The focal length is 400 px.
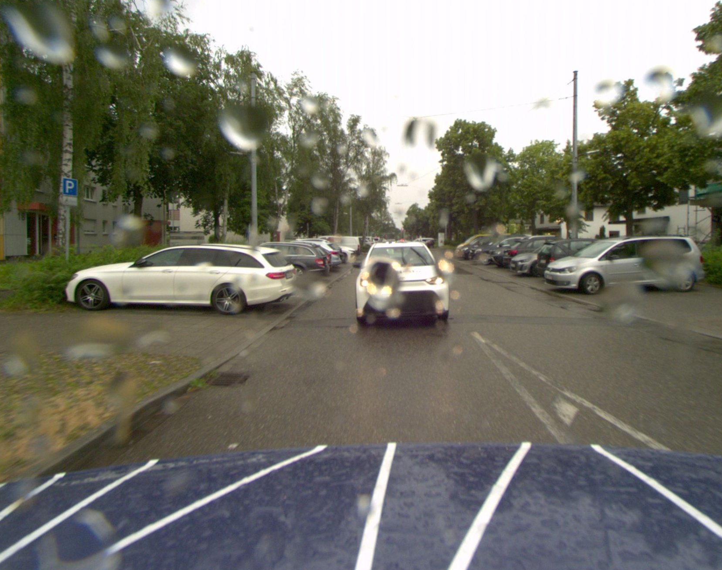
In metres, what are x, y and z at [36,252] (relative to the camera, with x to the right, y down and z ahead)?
(-17.21, -1.87, 22.70)

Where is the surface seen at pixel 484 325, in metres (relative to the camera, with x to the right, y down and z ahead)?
(2.39, 0.76, 7.53)

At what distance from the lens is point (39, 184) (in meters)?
14.4

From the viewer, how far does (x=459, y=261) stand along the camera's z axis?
1108 inches

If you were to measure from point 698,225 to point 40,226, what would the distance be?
1783 inches

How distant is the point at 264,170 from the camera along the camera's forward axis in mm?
25108

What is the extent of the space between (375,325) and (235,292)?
11.1ft

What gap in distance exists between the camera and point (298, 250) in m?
14.8

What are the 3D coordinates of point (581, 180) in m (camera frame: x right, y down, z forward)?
(14.34, -6.72, 24.14)

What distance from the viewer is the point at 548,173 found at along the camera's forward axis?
3414 cm

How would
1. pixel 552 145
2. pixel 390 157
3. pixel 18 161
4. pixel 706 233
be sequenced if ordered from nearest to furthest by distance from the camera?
pixel 18 161 → pixel 706 233 → pixel 552 145 → pixel 390 157

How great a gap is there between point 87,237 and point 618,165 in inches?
1529

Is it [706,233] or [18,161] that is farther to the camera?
[706,233]

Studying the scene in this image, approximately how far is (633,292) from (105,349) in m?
13.1

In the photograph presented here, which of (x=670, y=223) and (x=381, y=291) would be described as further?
(x=670, y=223)

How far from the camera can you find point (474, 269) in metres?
20.5

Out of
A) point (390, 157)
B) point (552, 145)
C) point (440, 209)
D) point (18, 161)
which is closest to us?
point (18, 161)

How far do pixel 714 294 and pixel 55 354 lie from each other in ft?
49.0

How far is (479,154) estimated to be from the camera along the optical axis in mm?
33887

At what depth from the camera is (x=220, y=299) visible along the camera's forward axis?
877cm

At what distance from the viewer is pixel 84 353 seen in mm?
6308

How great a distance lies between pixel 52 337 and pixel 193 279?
7.91 ft

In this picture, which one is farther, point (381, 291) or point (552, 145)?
point (552, 145)
